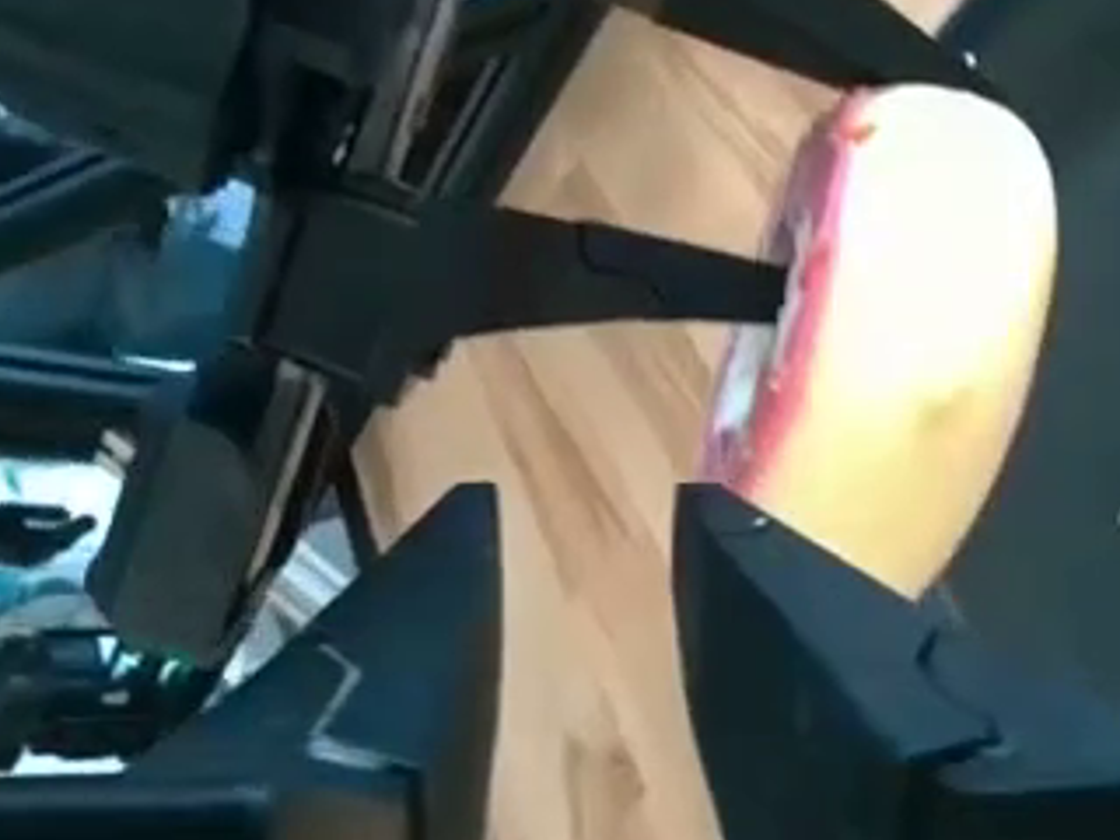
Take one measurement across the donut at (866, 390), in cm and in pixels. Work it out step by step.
Actual size ≈ 2.9 cm
Edge pixels: (789, 293), (1031, 375)
Size in the image = √((1031 − 789)² + (375 − 293)²) = 256 px
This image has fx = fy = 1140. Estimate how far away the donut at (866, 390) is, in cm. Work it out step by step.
Depth = focal length × actual size / size in the image = 1140 × 2.9 / 256 = 12.9 cm
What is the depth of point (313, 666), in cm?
6.9
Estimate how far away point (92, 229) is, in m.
0.388
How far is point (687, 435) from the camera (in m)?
0.325
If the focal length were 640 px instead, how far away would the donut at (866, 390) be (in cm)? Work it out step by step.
Depth = focal length × actual size / size in the image = 640 × 2.9 / 256 = 7.2 cm
